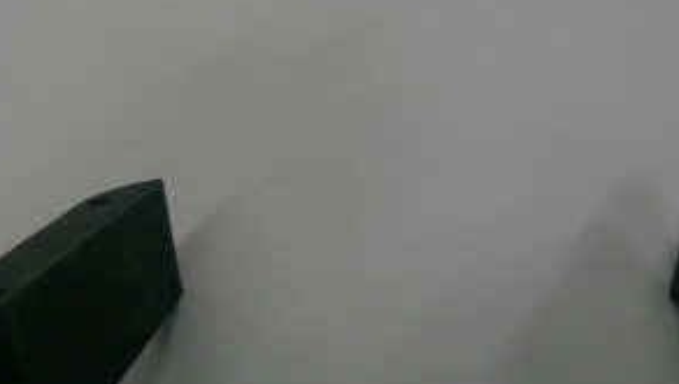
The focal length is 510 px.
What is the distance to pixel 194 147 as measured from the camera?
113 millimetres

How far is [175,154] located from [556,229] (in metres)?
0.082

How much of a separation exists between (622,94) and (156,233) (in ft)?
0.336

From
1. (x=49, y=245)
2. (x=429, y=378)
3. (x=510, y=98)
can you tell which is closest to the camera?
(x=49, y=245)

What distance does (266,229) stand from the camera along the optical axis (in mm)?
104

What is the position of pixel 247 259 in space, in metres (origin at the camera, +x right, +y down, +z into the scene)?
(-0.018, 0.013, 0.101)

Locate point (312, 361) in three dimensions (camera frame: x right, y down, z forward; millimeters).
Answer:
(-5, 31, 92)

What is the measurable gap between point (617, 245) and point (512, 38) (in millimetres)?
55

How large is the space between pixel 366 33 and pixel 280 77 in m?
0.024

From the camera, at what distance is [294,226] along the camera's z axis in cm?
10.4

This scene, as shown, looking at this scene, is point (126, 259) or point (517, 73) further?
point (517, 73)

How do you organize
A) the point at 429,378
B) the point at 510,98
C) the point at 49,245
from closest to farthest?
1. the point at 49,245
2. the point at 429,378
3. the point at 510,98

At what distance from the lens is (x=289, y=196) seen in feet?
0.350

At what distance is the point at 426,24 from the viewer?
0.404ft

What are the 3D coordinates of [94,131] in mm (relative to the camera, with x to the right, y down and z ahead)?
(-53, -13, 116)

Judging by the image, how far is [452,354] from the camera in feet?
0.295

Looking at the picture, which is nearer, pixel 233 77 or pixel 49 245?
pixel 49 245

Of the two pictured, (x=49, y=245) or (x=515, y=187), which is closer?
(x=49, y=245)

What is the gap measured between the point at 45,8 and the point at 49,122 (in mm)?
34

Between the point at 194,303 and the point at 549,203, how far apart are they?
2.91 inches

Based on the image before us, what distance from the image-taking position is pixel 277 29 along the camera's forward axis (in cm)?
12.5

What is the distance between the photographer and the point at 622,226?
0.098 metres

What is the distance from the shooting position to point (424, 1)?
0.126 metres
